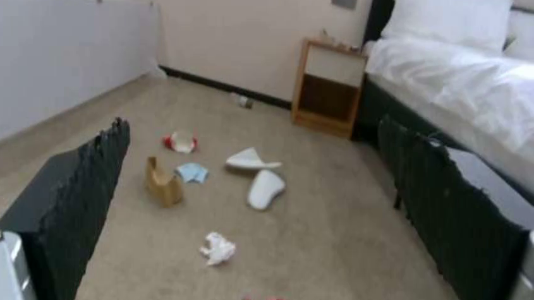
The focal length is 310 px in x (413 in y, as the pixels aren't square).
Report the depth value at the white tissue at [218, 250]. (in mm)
882 mm
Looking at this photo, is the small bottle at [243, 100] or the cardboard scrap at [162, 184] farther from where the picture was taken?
the small bottle
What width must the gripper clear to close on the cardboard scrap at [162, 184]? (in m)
0.104 m
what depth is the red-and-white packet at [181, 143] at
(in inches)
55.5 in
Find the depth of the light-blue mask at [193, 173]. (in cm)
123.9 cm
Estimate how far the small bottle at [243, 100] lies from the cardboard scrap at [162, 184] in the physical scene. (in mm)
1199 mm
